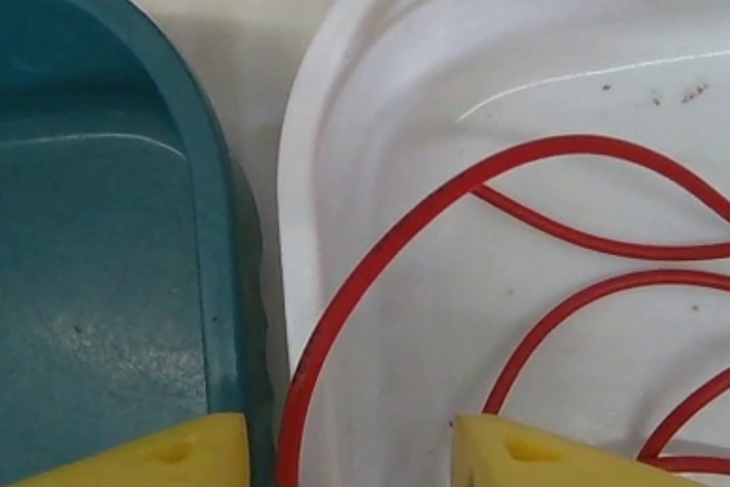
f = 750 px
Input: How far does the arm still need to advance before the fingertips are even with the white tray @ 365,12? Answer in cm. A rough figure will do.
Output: 4 cm
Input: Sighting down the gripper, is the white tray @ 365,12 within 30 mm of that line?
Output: no
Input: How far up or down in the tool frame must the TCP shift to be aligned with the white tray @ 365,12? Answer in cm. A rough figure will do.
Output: 4 cm up
